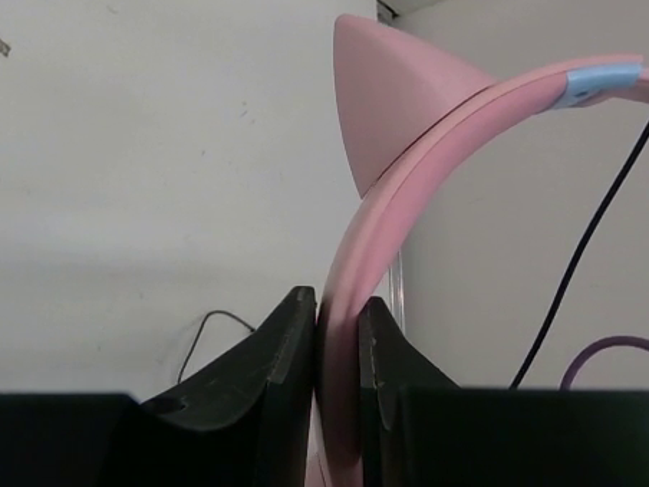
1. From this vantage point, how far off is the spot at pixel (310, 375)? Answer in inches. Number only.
5
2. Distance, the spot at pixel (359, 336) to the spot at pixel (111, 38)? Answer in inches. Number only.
19
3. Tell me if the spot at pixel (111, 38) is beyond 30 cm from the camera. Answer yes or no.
Yes
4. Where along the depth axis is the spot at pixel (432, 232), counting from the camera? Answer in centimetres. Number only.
91
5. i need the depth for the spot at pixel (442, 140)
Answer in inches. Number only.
5
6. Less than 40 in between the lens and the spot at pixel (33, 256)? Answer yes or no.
Yes
